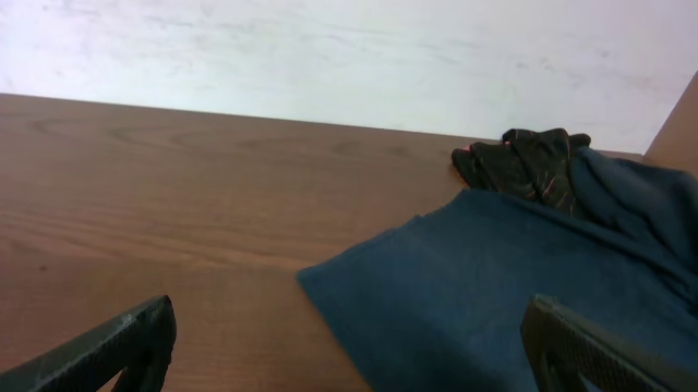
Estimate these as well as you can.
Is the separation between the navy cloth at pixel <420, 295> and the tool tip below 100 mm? no
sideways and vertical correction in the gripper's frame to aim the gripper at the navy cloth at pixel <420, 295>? 64 mm to the right, 138 mm down
